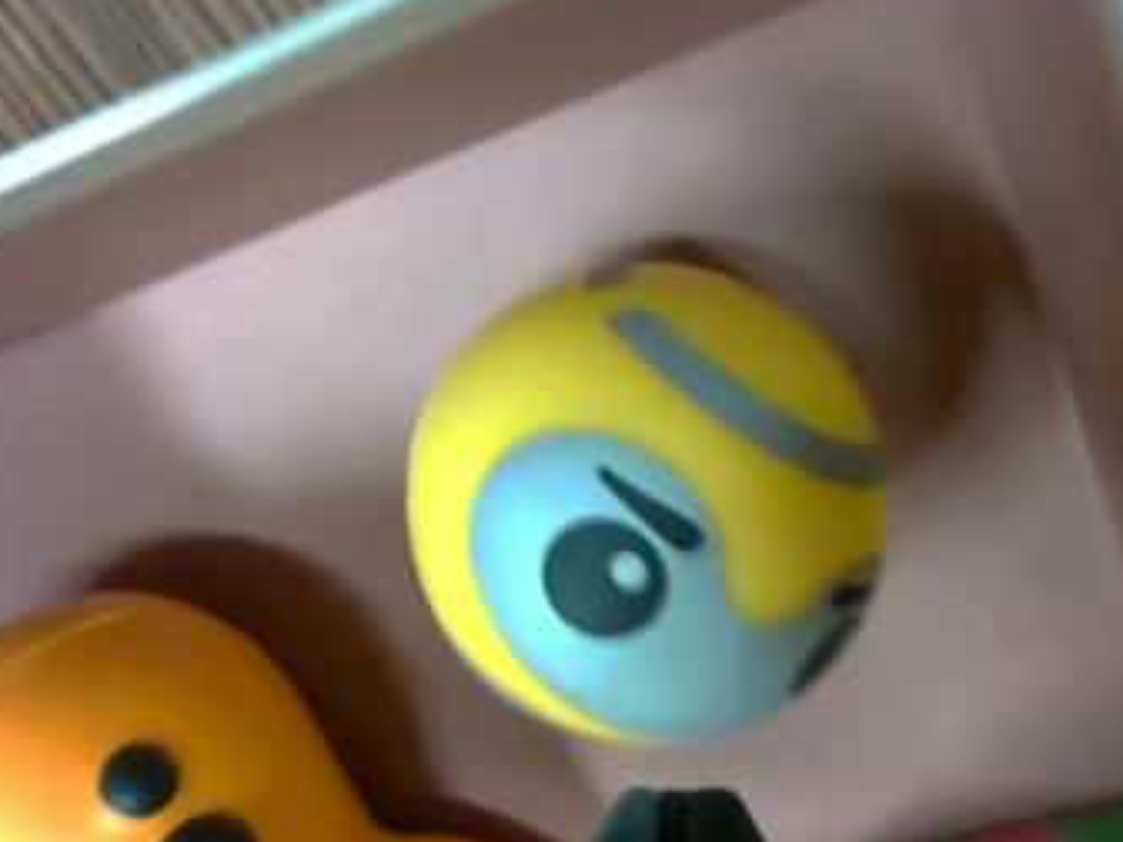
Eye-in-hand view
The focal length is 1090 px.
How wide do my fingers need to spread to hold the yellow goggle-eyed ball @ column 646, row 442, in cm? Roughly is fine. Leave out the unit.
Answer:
5
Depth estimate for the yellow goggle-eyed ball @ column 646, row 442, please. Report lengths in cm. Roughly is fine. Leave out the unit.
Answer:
11
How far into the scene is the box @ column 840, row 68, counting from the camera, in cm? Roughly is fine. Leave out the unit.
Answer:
15
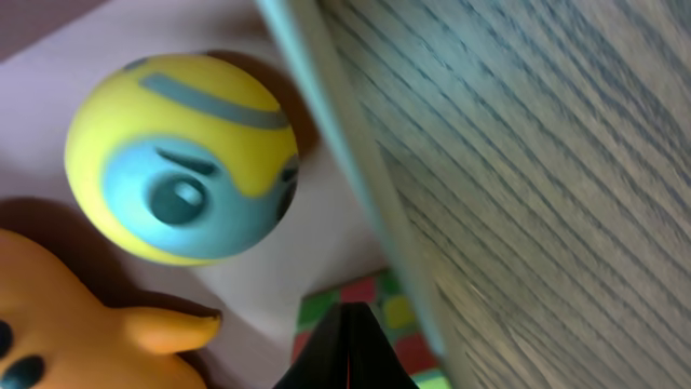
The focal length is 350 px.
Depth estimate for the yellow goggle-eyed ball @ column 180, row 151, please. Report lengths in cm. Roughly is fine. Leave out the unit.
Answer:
9
